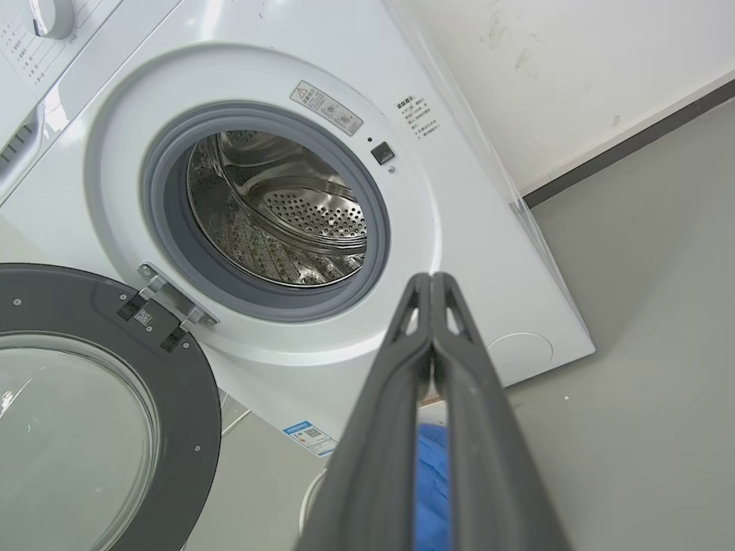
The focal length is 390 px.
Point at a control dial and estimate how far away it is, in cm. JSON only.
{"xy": [50, 6], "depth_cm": 39.0}
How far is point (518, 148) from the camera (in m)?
1.048
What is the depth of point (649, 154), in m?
1.002
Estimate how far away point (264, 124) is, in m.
0.457
